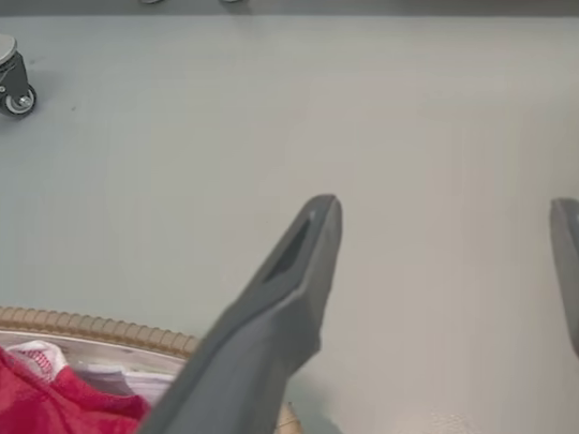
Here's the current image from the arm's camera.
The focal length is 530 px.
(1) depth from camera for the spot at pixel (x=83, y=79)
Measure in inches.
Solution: Approximately 25.6 inches
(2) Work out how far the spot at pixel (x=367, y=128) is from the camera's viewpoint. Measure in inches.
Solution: Approximately 20.1 inches
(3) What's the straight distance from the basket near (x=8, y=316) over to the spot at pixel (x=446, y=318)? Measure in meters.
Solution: Approximately 0.275 meters
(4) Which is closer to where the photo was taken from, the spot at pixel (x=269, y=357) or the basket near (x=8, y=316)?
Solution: The spot at pixel (x=269, y=357)
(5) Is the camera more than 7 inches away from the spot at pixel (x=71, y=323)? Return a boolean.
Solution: True
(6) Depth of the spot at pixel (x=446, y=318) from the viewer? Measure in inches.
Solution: Approximately 15.7 inches
